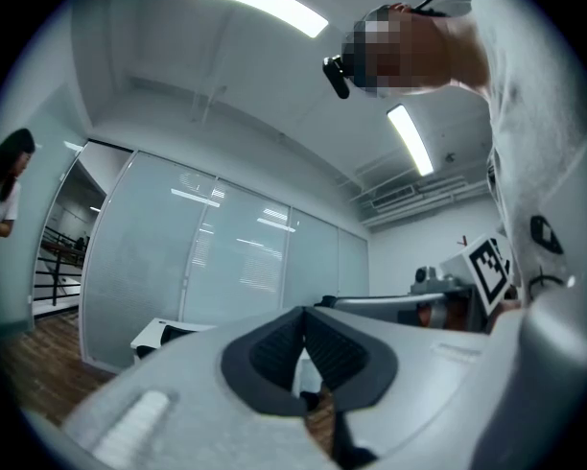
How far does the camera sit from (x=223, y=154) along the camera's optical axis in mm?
1786

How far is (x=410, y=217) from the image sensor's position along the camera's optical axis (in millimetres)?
2712

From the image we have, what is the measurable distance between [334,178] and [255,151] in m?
1.831

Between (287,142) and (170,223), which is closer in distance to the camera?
(170,223)

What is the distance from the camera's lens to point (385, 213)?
109.63 inches

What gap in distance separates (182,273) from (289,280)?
130.3 centimetres

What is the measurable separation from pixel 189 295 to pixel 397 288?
3510 mm

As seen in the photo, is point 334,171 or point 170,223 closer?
point 170,223

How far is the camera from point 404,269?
2540 mm

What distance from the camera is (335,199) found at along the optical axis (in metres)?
2.937

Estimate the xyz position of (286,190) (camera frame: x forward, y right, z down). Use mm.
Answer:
(2267, -115, -718)

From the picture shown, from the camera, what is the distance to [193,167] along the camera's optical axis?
1.510 m

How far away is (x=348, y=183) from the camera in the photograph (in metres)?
3.165

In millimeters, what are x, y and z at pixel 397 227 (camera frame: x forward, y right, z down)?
(2919, 2399, -176)

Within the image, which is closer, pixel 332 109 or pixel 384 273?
pixel 332 109

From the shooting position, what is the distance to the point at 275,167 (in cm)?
225.2

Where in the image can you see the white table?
[152,335]

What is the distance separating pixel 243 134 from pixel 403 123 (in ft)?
7.358
